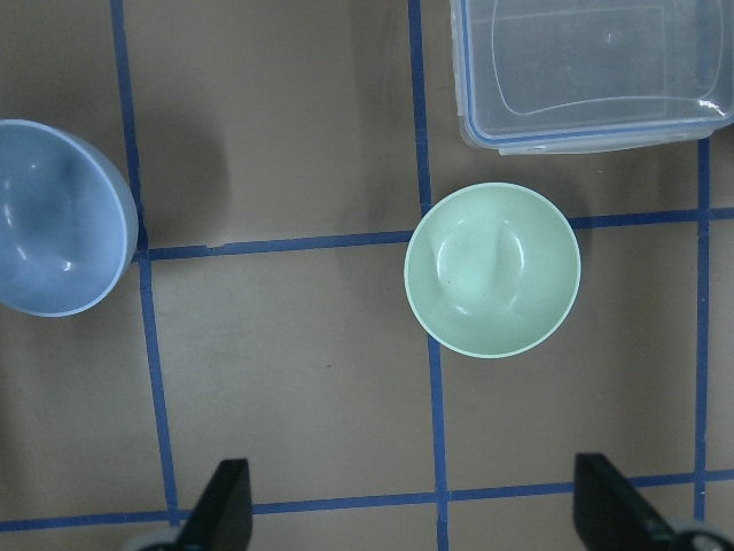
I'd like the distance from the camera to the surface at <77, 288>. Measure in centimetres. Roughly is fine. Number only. 43
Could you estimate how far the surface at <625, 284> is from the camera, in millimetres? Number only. 466
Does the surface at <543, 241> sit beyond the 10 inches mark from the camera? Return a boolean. True
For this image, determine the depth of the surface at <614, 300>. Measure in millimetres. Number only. 468
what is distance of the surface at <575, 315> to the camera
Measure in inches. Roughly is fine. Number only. 18
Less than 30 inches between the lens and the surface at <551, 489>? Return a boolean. True
